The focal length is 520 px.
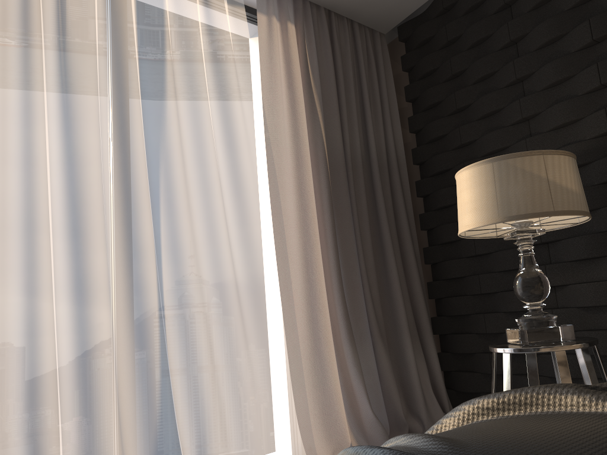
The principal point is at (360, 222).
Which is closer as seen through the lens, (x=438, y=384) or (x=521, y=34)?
(x=521, y=34)

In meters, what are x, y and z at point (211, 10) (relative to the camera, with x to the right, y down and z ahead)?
(-0.71, -1.01, 2.49)

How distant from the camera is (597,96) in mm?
2204

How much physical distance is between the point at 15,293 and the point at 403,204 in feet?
6.44

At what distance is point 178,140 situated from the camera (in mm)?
2217

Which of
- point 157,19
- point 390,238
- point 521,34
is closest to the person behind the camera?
point 157,19

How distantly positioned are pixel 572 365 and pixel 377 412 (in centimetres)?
93

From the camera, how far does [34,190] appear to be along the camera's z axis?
5.86ft

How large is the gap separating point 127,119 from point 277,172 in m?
0.72

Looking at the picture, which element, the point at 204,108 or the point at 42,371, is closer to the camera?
the point at 42,371

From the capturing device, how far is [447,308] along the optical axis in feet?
9.38

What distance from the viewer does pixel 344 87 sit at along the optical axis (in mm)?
2956

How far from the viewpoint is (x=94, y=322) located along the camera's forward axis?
6.03ft

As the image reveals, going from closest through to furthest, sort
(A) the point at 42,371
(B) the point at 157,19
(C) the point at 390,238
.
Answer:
(A) the point at 42,371, (B) the point at 157,19, (C) the point at 390,238

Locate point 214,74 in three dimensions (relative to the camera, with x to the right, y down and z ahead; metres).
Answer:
(-0.69, -0.70, 2.47)

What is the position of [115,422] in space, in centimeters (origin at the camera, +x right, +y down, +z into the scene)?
(-86, 70, 182)

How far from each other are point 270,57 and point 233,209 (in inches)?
32.5

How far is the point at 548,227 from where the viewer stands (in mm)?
2062

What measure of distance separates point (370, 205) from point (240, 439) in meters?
1.40

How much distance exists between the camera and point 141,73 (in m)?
2.22

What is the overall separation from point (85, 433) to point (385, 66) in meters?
2.55

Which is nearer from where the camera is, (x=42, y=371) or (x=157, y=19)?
(x=42, y=371)

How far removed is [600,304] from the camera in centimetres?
214
